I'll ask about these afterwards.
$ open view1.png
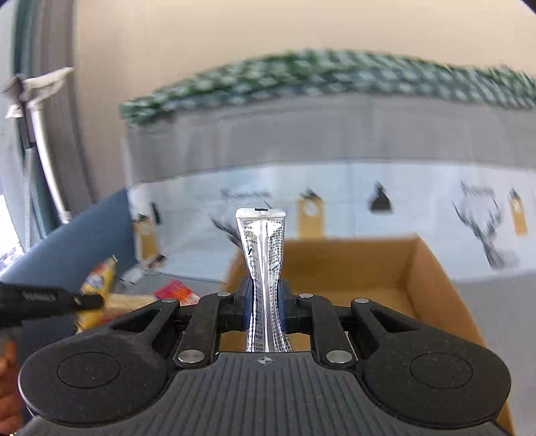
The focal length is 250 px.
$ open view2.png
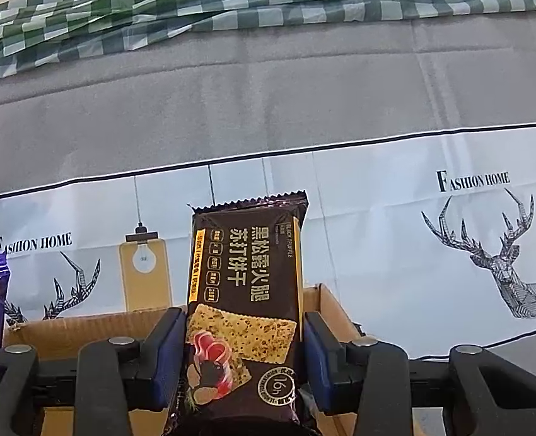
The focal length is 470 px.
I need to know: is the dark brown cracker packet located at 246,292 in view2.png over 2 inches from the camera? yes
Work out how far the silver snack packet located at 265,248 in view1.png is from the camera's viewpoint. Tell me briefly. Around 5.4 inches.
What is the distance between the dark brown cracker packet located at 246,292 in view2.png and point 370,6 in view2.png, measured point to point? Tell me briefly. They're about 23.4 inches apart.
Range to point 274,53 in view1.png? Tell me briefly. Close to 24.7 inches.
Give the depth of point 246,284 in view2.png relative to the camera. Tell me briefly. 5.7 inches, roughly.
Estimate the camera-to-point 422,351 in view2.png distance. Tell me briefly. Approximately 20.3 inches.
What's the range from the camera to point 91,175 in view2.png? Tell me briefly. Close to 23.1 inches.
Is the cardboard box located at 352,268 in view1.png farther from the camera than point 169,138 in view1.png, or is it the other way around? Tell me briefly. That would be point 169,138 in view1.png.
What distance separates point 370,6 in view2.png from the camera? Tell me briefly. 24.3 inches, roughly.
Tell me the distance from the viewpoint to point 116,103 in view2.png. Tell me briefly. 23.0 inches, roughly.
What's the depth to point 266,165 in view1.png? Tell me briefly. Approximately 23.2 inches.
